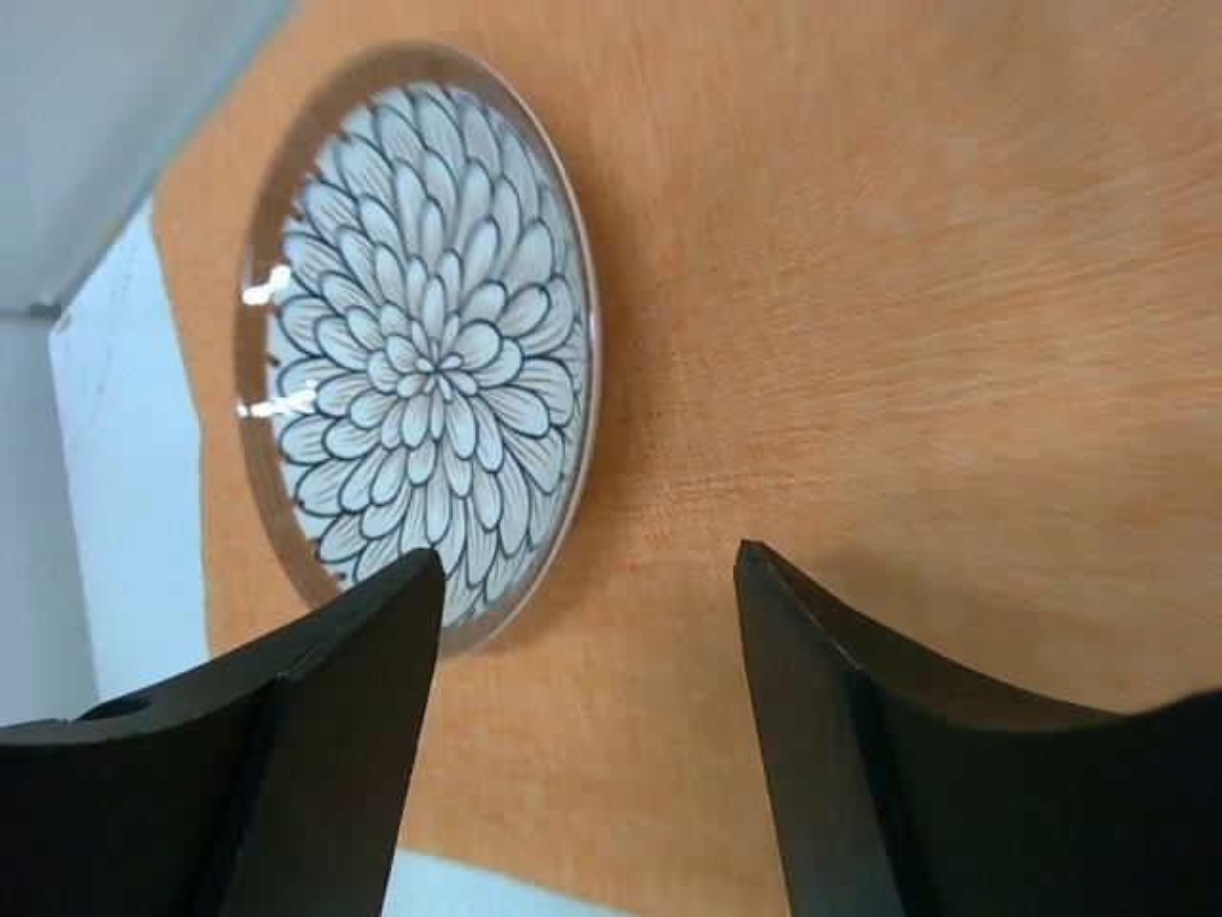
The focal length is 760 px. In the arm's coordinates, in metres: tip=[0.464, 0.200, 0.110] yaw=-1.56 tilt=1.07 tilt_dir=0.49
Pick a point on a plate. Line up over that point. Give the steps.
Plate: at (421, 363)
Going straight down, the gripper lands at: (761, 537)
Offset right in the picture ≈ -0.136 m
Offset up in the picture ≈ 0.059 m
Picture right, in the arm's axes = (cos(yaw), sin(yaw)) = (cos(-1.56), sin(-1.56)) = (0.011, -1.000)
Picture up, in the arm's axes = (-sin(yaw), cos(yaw)) = (1.000, 0.011)
Move = offset right * picture right + offset up * picture up = -0.136 * (0.011, -1.000) + 0.059 * (1.000, 0.011) = (0.058, 0.137) m
Goal = tip + move = (0.464, 0.200) + (0.058, 0.137) = (0.522, 0.337) m
Distance to move = sqrt(0.058^2 + 0.137^2) = 0.149 m
Lined up before moving (within 0.02 m)? 0.149 >= 0.02, so no
